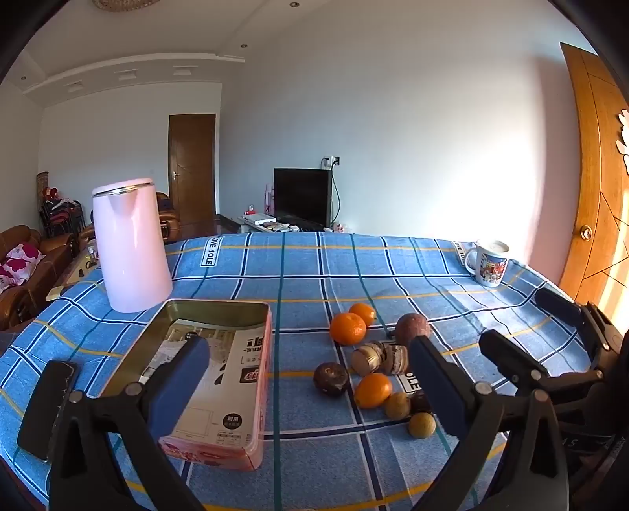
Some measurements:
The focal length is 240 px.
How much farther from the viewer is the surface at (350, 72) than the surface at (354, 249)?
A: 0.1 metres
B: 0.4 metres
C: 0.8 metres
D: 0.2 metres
C
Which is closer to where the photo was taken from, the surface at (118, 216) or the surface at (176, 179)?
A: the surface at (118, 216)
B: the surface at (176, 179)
A
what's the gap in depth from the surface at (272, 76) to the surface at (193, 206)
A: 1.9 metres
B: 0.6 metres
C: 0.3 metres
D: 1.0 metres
A
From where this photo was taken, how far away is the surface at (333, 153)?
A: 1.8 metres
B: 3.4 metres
A
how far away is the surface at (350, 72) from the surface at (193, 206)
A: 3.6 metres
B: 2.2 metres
A
